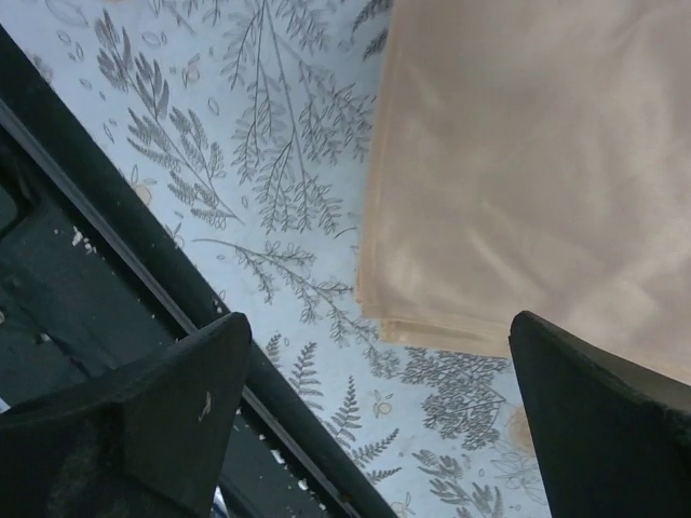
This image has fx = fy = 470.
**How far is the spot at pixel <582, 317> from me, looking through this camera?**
23.2 cm.

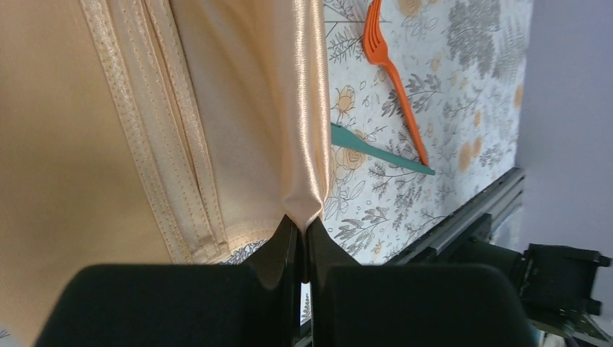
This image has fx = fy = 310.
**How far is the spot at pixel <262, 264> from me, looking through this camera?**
8.2 cm.

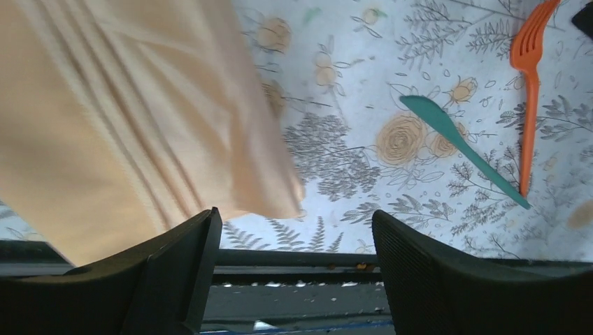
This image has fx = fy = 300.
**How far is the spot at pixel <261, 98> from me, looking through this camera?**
18.1 cm.

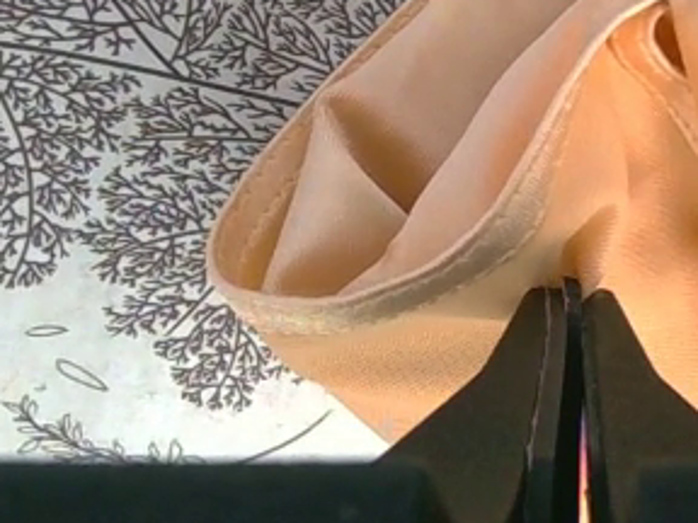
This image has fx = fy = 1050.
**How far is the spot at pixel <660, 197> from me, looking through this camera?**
14.7 cm.

